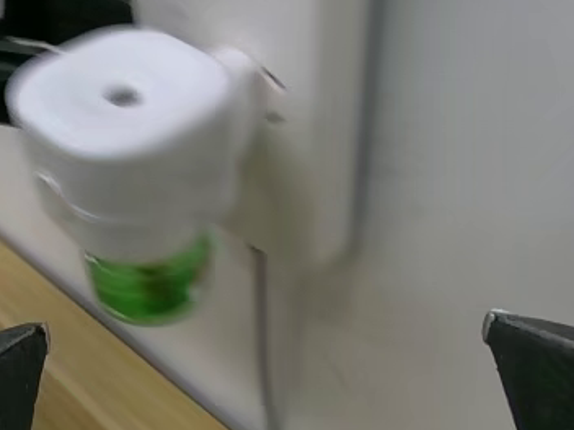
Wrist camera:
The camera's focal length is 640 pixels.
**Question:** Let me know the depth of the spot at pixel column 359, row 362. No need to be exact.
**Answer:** About 28 centimeters from the camera.

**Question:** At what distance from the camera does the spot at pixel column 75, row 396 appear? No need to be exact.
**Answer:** Depth: 39 centimeters.

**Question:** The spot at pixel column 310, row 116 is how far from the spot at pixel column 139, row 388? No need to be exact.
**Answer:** They're about 28 centimeters apart.

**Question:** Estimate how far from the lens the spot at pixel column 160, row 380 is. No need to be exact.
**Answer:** 40 centimeters from the camera.

